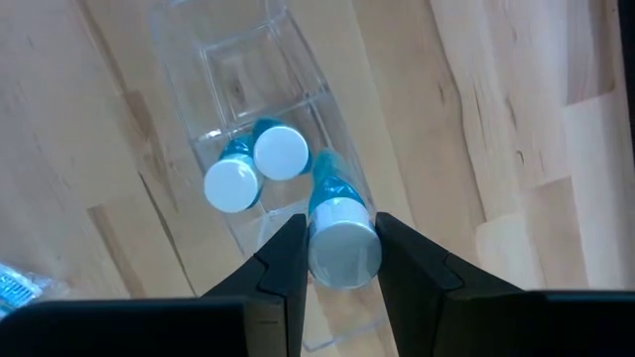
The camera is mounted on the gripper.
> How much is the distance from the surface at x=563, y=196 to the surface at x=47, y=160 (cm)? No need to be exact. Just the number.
38
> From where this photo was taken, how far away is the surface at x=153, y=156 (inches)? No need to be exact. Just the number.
9
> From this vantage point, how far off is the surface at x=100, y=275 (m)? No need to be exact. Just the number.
0.23
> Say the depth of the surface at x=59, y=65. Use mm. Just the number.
204
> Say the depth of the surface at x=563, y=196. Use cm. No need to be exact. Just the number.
26
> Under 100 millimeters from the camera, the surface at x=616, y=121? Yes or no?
no
